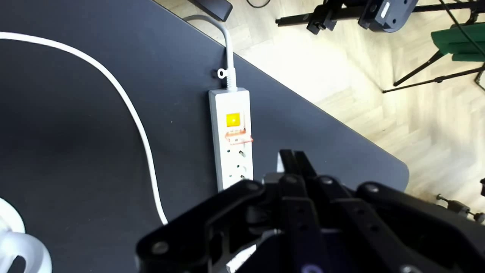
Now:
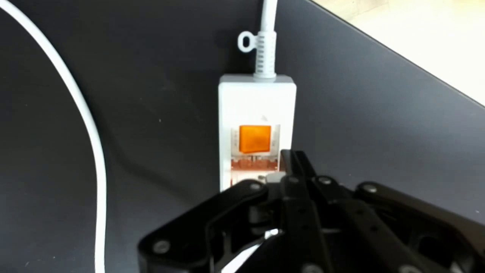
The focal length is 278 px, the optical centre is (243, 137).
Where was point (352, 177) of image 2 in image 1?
[271, 140]
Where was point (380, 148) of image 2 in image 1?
[282, 124]
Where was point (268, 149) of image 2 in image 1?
[239, 124]
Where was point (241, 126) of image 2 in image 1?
[226, 114]
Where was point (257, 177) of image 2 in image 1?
[232, 138]
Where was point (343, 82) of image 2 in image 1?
[264, 92]
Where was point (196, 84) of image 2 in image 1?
[193, 95]
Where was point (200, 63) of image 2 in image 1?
[196, 84]
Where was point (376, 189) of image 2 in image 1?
on the gripper
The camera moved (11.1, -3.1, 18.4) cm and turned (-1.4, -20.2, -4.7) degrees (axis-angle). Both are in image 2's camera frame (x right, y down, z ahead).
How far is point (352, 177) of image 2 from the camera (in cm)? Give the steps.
In image 1: (271, 140)
Lens distortion: small
Without the rotation = (271, 140) rotated by (1.4, 20.2, 4.7) degrees = (378, 140)
Shift in y = 140 - 177 = -37 px
Pixels from centre = 140 - 137 = 3 px
Depth = (focal length · move down - pixels from centre · move ahead) / shift = (278 · (-3.1) - 3 · 18.4) / (-37) = (-861.8 - 55.2) / (-37) = -917 / (-37) = 24.8 cm
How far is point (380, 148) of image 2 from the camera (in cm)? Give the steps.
In image 1: (282, 124)
Lens distortion: small
Without the rotation = (282, 124) rotated by (1.4, 20.2, 4.7) degrees = (393, 123)
Shift in y = 123 - 148 = -25 px
Pixels from centre = 123 - 137 = -14 px
Depth = (focal length · move down - pixels from centre · move ahead) / shift = (278 · (-3.1) - (-14) · 18.4) / (-25) = (-861.8 - (-257.6)) / (-25) = -604.2 / (-25) = 24.2 cm
